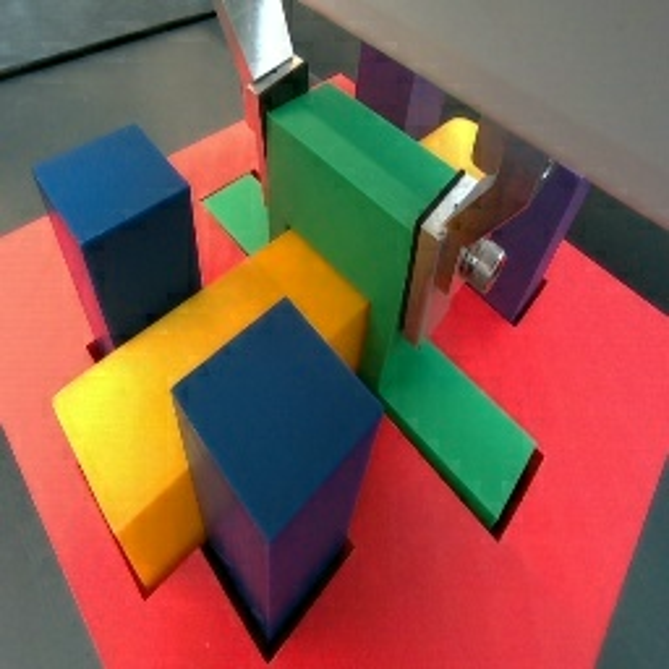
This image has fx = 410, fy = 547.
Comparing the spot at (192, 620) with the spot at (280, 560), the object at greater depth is the spot at (192, 620).
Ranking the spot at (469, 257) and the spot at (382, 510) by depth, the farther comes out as the spot at (382, 510).
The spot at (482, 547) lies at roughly 12.6 cm from the camera.
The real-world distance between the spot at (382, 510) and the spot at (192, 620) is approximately 5.9 cm.
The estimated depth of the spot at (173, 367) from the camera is 11.3 cm.
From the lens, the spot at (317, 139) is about 12.5 cm away.
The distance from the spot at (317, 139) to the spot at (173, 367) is 6.6 cm.
